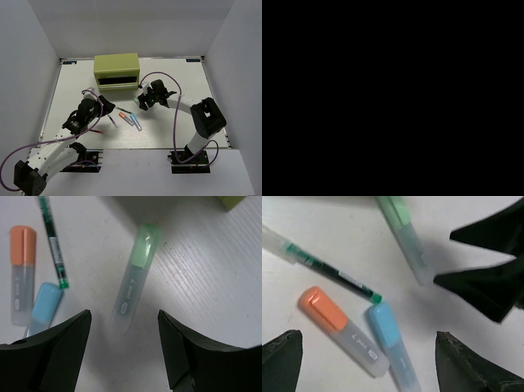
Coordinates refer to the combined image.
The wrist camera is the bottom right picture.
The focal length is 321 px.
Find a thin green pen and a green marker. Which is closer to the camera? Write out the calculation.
Thin green pen: at (316, 263), depth ≈ 29.1 cm
Green marker: at (403, 234), depth ≈ 35.7 cm
Depths: 29.1 < 35.7
Closer to the camera: thin green pen
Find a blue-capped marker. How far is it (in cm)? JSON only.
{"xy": [393, 360], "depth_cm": 34.2}
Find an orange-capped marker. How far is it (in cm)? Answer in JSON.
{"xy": [343, 330], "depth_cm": 29.7}
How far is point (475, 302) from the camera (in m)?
0.325
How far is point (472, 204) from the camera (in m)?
0.458
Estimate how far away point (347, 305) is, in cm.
31.8
